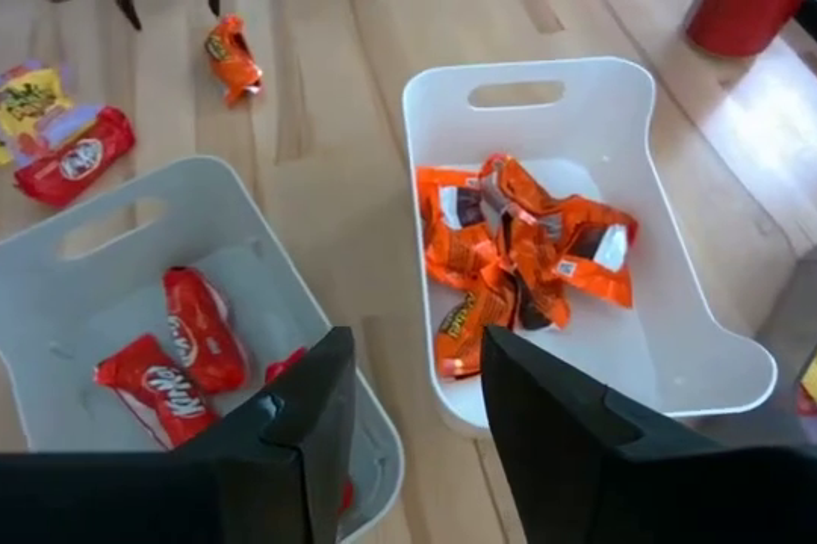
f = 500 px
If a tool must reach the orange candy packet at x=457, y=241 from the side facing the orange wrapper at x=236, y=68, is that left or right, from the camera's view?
Left.
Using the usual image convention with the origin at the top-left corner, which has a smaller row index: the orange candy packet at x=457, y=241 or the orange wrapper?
The orange wrapper.
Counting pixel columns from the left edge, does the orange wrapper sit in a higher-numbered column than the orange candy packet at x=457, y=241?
No.
